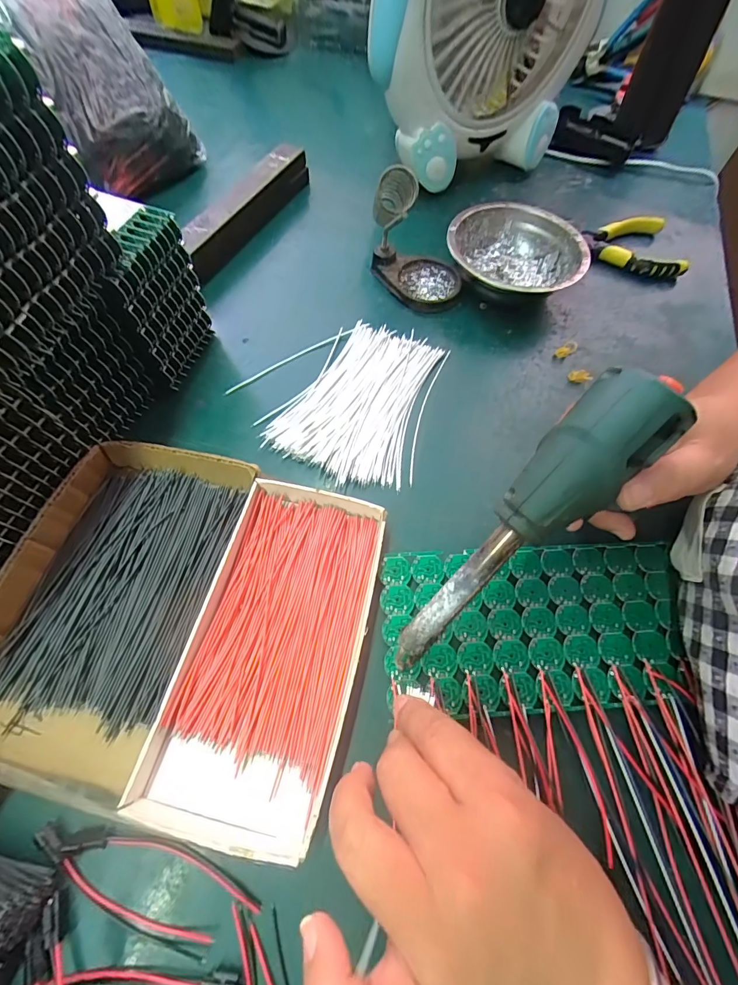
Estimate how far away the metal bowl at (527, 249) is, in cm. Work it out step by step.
Opposite edges: (447, 248), (590, 249)
True size: about 13.7 cm
Size in pixels = sqrt((590 - 447)^2 + (249 - 248)^2) = 143 px
Focal length: about 400 px
Depth = focal length * true size / size in pixels = 400 * 13.7 / 143 = 38.3 cm
